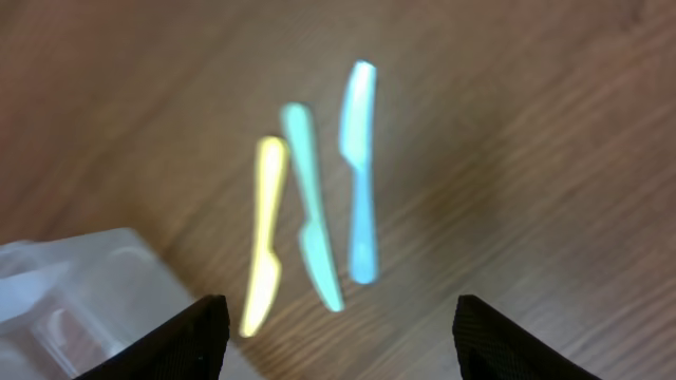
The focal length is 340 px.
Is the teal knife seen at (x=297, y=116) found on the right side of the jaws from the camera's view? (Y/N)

N

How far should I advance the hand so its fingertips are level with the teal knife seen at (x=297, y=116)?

0.205 meters more.

